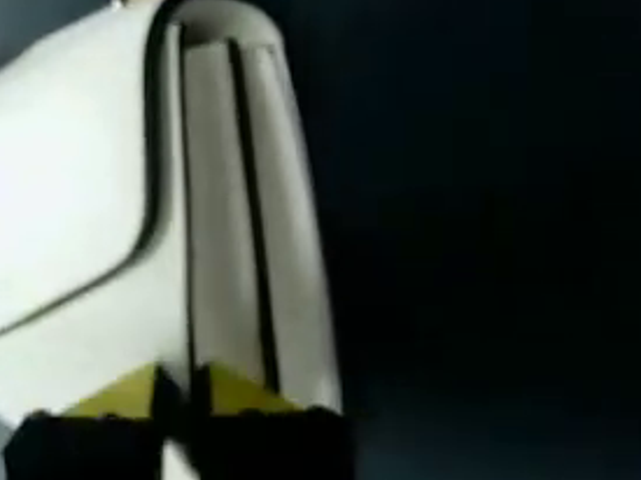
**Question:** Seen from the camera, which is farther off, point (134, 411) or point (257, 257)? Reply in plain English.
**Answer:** Farther: point (257, 257)

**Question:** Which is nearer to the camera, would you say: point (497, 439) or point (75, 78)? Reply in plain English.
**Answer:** Point (75, 78), it seems.

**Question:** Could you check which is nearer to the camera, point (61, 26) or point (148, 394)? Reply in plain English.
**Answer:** That's point (148, 394).

